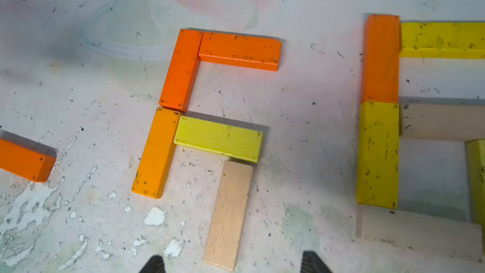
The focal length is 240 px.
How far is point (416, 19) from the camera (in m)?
0.252
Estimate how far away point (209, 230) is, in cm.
23.7
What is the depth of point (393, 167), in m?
0.210
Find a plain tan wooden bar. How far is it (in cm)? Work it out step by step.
Position in the image: (228, 214)
Edge pixels: (213, 211), (244, 218)
Apparent size = sqrt((244 - 213)^2 + (218 - 211)^2) = 32 px
True size: about 3.0 cm
Depth = focal length * true size / apparent size = 240 * 3.0 / 32 = 22.5 cm
